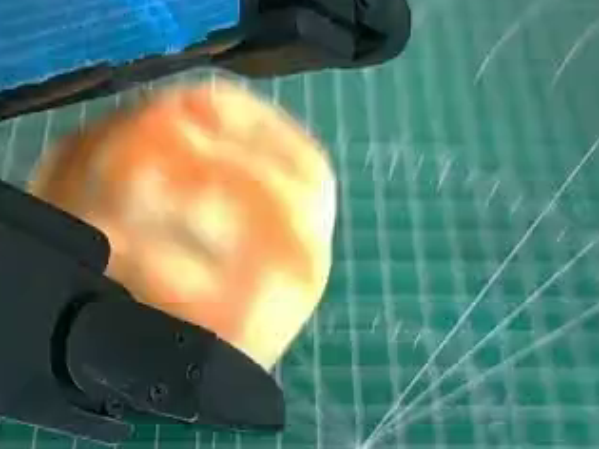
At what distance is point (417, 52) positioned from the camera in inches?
9.45

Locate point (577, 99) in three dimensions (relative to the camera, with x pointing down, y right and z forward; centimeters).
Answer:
(-3.8, 8.5, 23.4)

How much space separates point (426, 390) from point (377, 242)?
4.2cm

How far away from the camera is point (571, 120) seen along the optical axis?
0.230m

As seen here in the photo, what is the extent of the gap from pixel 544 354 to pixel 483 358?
1.6 centimetres

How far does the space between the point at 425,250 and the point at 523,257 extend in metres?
0.027

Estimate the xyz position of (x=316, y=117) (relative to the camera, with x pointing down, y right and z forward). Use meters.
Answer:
(-0.032, 0.005, 0.224)

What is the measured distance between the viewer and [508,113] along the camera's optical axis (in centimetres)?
22.9

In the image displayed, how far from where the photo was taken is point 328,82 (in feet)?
0.759

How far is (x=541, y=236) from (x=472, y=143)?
34 millimetres

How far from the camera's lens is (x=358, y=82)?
0.232 meters

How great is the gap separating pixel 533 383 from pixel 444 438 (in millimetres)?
28

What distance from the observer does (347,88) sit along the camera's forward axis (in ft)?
0.756

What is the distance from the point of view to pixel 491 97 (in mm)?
232

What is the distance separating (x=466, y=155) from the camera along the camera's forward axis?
0.221m

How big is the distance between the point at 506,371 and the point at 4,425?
0.403 ft

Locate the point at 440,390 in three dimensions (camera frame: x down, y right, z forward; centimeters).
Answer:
(4.1, 3.4, 18.4)

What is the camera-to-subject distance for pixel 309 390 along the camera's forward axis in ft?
0.595
